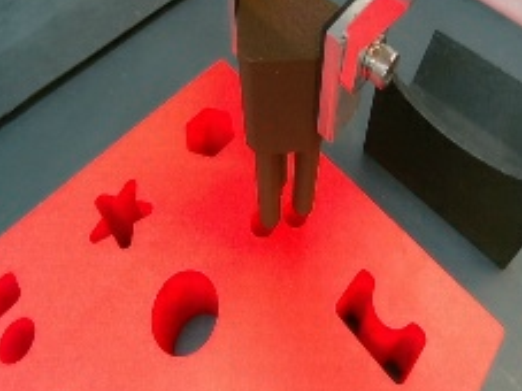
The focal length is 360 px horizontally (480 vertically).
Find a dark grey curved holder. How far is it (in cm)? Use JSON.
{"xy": [490, 141], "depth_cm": 29.4}
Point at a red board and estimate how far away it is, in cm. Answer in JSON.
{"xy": [81, 327], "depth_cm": 18.6}
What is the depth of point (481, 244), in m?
0.252
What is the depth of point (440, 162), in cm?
24.7
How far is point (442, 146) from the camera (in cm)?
23.9
